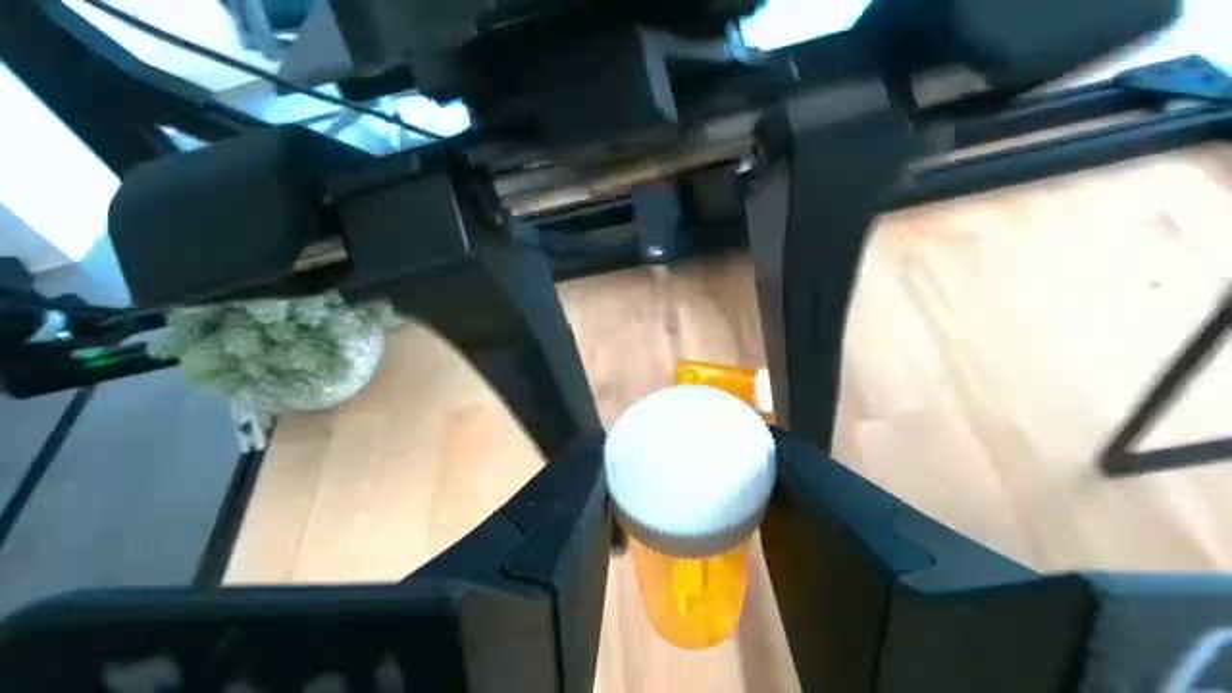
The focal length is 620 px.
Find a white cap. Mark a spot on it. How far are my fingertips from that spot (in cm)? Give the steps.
Where the fingertips would meet: pixel (690, 452), depth ≈ 10.9 cm
White cap: pixel (690, 441), depth ≈ 9.3 cm
Forward = object depth - fingertip depth = 9.3 - 10.9 = -1.6 cm
Right of the fingertips ≈ -0.2 cm
Down from the fingertips ≈ -0.4 cm
Straight-line distance = √(forward² + right² + down²) = √((-1.6)² + (-0.2)² + (-0.4)²) = 1.7 cm
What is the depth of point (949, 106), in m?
0.126
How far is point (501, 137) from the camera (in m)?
0.122
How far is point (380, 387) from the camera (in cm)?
46.9
